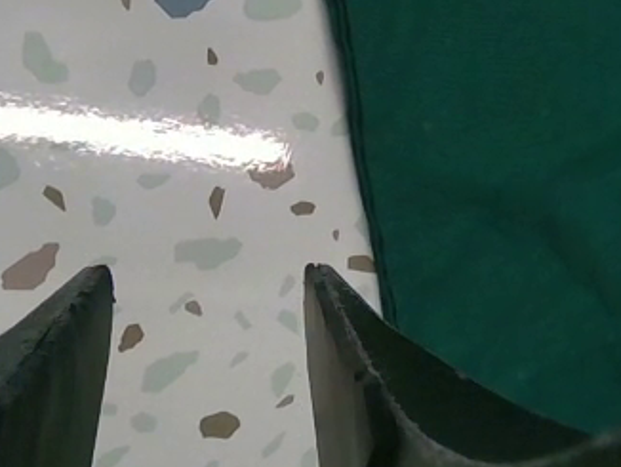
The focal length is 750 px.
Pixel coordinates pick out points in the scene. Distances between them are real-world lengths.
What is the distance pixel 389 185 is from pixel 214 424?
12.2cm

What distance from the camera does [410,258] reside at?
31.2 cm

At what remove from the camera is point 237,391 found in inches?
12.24

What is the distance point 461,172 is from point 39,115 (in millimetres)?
167

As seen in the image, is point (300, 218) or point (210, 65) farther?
point (300, 218)

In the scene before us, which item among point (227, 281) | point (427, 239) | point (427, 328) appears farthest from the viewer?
point (427, 328)

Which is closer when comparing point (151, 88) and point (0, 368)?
point (0, 368)

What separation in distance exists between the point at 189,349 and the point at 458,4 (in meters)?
0.163

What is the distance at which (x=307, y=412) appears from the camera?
33.5cm

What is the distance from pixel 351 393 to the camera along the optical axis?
9.1cm

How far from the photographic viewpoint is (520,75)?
29.5 centimetres

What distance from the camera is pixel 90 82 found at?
0.222 metres

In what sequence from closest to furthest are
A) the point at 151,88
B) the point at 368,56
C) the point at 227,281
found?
the point at 151,88 → the point at 368,56 → the point at 227,281

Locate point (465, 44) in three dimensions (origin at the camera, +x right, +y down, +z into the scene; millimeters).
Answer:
(57, -70, 276)

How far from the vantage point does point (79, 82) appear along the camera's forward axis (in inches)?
8.69

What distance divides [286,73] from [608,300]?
0.745 feet

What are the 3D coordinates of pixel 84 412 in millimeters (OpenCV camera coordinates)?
(-36, 28, 118)

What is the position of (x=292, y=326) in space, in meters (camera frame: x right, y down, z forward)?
(-0.008, 0.037, 0.308)

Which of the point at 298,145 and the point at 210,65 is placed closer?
the point at 210,65

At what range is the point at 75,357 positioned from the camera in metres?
0.109

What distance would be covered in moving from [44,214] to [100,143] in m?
0.029

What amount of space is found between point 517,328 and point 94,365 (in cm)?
27.6

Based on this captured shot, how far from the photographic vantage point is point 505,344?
0.369 m
